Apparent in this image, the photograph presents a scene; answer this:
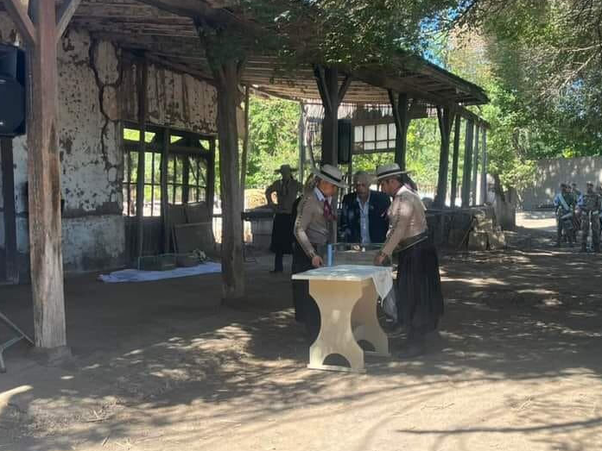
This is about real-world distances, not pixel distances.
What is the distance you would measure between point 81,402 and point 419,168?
26.1 metres

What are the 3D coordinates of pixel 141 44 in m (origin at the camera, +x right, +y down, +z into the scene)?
(-2.47, -2.80, 10.13)

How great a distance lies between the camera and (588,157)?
2841cm

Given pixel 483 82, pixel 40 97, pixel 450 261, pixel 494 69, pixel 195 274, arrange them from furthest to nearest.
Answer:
pixel 483 82 → pixel 494 69 → pixel 450 261 → pixel 195 274 → pixel 40 97

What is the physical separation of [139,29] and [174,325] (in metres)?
4.65

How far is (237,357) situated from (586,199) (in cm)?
1258

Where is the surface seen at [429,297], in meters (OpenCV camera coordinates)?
(1.13, 0.63, 5.71)

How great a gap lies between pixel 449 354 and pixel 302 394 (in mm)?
1632

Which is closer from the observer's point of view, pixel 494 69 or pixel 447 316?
pixel 447 316

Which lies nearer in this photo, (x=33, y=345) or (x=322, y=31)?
(x=33, y=345)

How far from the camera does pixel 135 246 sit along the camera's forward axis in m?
10.8

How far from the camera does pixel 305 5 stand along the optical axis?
653 centimetres

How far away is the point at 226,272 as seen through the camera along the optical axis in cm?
760

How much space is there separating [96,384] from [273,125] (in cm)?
2499

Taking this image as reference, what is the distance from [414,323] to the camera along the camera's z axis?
5701 millimetres

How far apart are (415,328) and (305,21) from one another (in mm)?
3381

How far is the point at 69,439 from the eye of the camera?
393cm

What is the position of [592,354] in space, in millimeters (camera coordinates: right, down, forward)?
(2531, 1126, 5675)

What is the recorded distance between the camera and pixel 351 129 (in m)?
10.7

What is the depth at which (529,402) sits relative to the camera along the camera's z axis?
14.5ft

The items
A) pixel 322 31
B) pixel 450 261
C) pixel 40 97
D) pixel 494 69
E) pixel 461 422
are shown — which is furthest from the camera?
pixel 494 69

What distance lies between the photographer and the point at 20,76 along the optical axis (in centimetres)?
516

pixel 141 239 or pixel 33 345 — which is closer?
pixel 33 345
